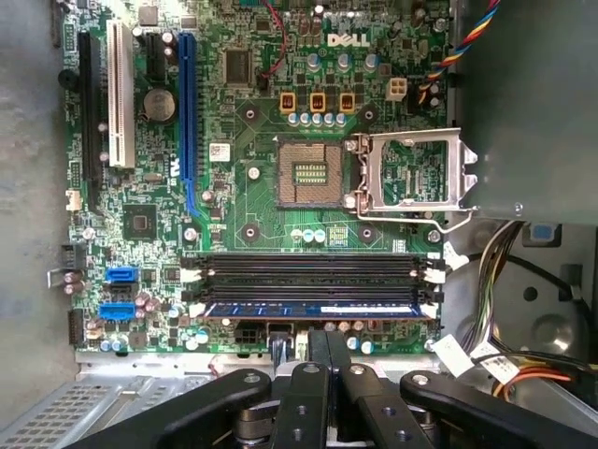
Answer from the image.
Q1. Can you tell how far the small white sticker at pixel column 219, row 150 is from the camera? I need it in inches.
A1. ~9.3 inches

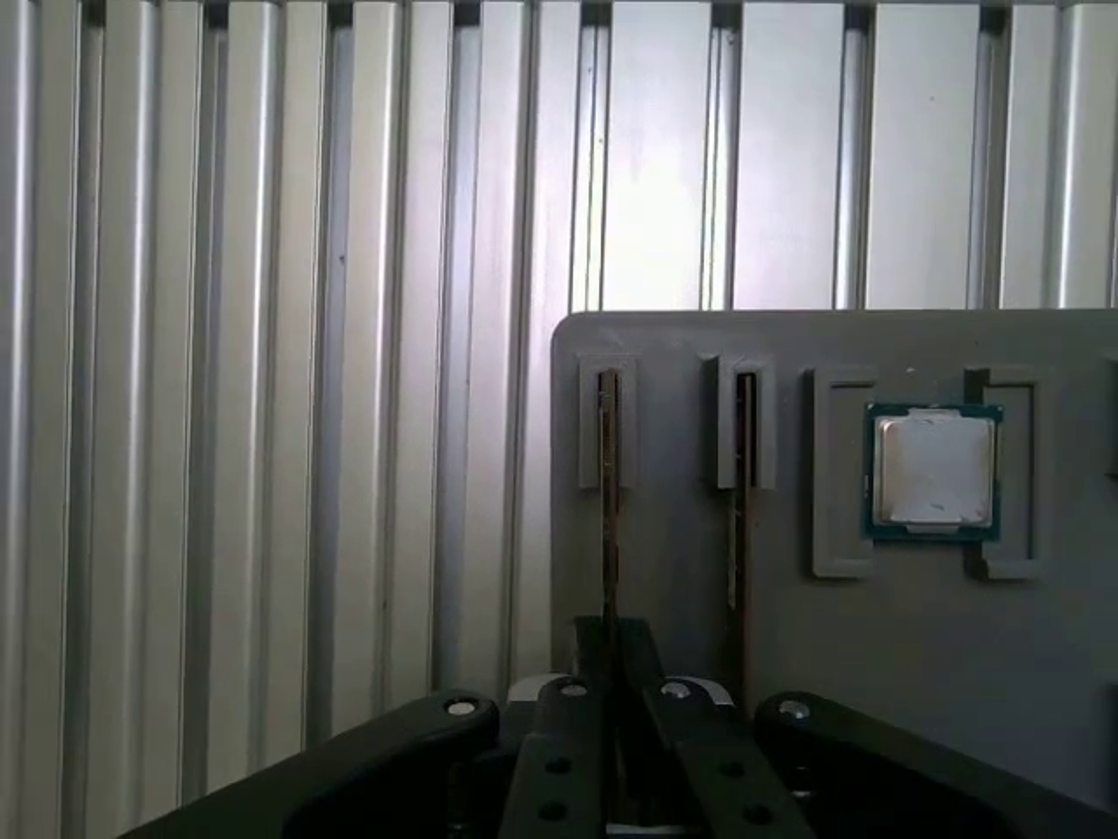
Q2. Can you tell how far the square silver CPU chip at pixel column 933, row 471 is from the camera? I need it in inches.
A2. ~7.3 inches

